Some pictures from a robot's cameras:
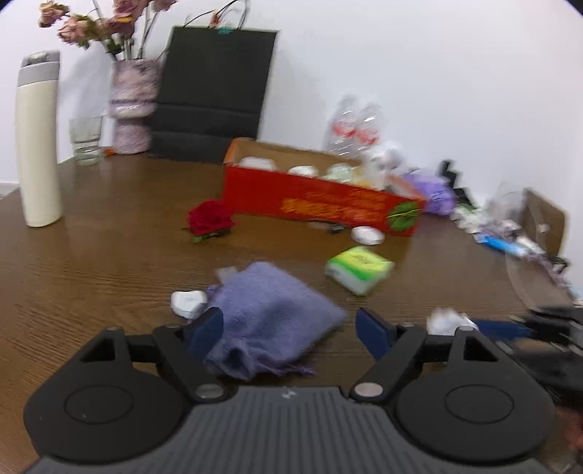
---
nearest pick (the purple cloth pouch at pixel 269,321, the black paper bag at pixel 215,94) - The purple cloth pouch
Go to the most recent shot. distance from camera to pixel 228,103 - 20.3 in
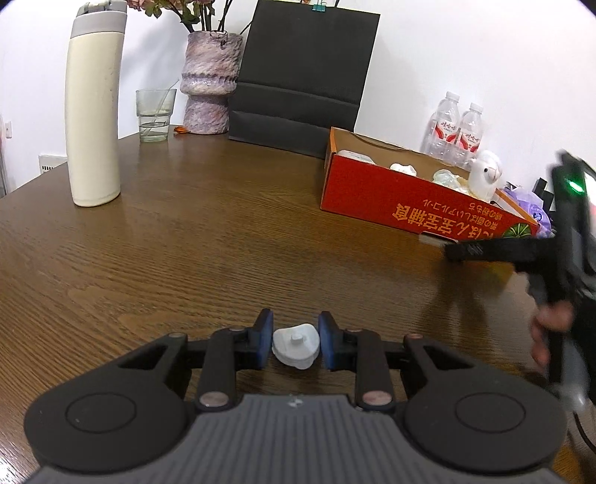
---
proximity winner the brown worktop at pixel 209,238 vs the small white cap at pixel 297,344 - The small white cap
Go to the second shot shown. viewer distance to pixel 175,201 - 10.9 in
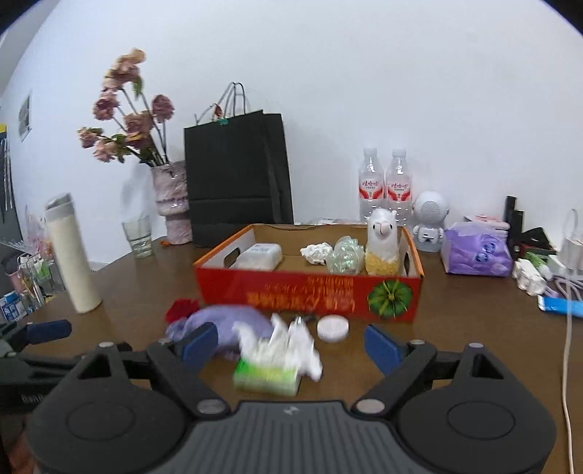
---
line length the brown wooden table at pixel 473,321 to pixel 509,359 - 3.4 in
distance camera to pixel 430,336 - 11.7 in
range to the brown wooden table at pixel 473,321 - 12.2 in
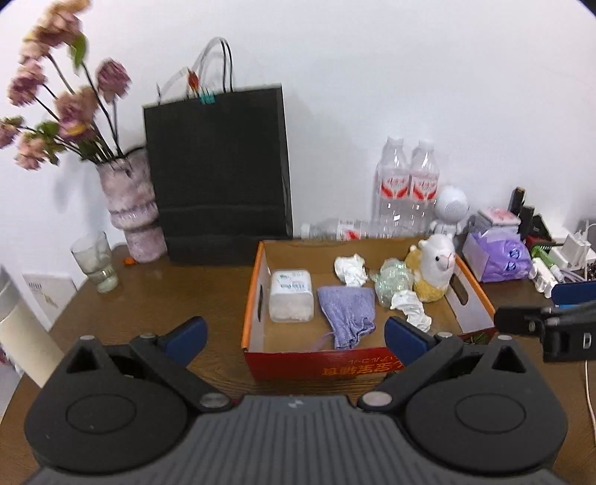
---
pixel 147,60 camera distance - 16.1 in
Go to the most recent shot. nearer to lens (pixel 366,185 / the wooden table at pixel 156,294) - The wooden table at pixel 156,294
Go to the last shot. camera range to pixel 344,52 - 16.2 in
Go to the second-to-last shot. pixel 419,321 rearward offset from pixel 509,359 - 3.9 in
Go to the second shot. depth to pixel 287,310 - 7.2 in
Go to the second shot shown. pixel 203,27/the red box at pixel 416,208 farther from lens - Pixel 203,27
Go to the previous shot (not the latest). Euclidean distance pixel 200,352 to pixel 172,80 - 34.5 in
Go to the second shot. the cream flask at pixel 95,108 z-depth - 7.4 in
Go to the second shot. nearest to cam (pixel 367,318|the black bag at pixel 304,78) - Pixel 367,318
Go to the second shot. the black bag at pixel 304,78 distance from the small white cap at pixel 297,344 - 19.4 in
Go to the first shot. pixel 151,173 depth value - 18.2 in
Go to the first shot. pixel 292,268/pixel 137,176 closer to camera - Pixel 292,268
